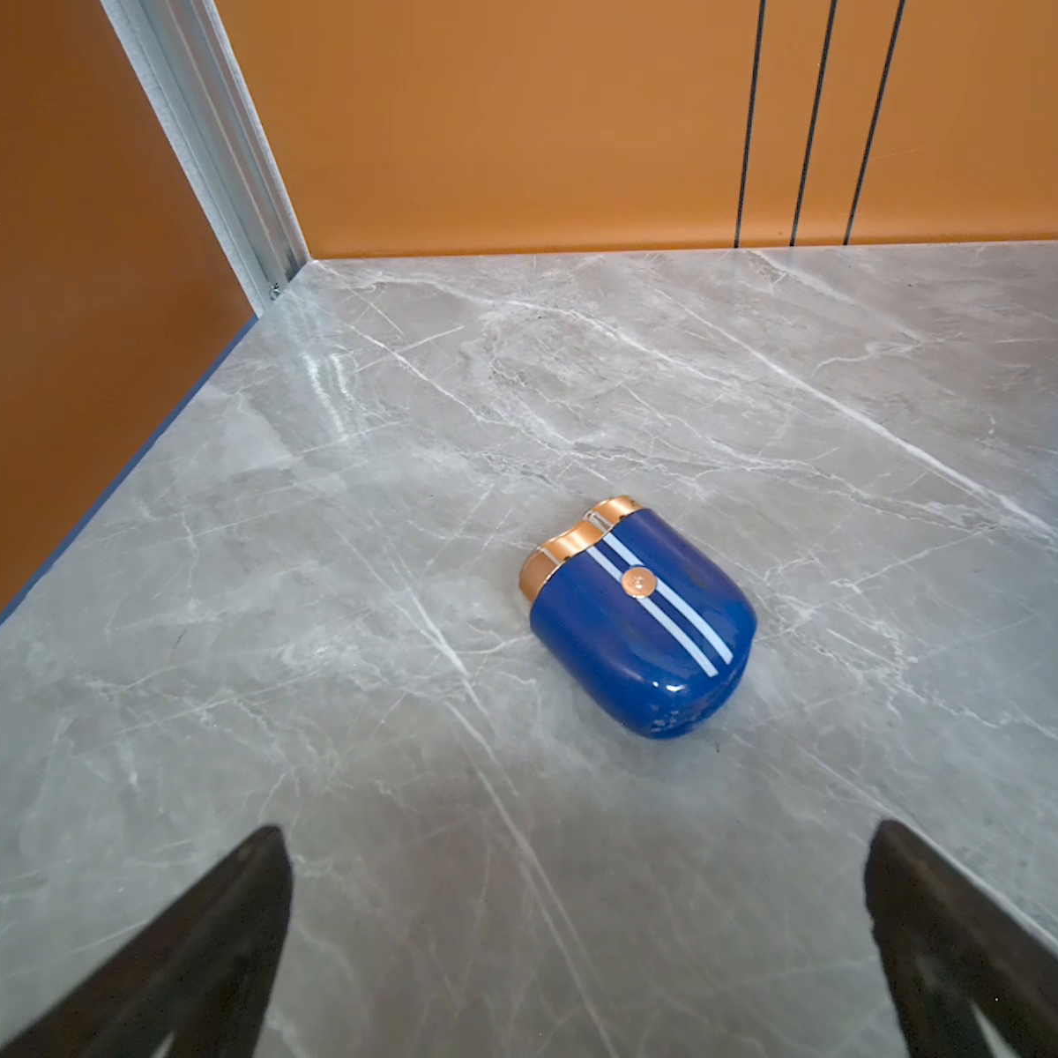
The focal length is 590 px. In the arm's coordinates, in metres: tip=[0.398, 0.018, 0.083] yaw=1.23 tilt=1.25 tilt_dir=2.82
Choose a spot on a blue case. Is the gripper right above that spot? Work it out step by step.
Blue case: pixel (644, 619)
Going straight down, the gripper lands at: (599, 952)
Offset right in the image: about 0.015 m
Offset up in the image: about 0.067 m
Image right, in the arm's axes = (cos(yaw), sin(yaw)) = (cos(1.23), sin(1.23)) = (0.334, 0.942)
Image up, in the arm's axes = (-sin(yaw), cos(yaw)) = (-0.942, 0.334)
Move = offset right * image right + offset up * image up = 0.015 * (0.334, 0.942) + 0.067 * (-0.942, 0.334) = (-0.058, 0.037) m
Target = tip + move = (0.398, 0.018) + (-0.058, 0.037) = (0.340, 0.055) m
Distance to move = sqrt((-0.058)^2 + 0.037^2) = 0.069 m
Lined up (within 0.02 m)? 0.069 >= 0.02, so no
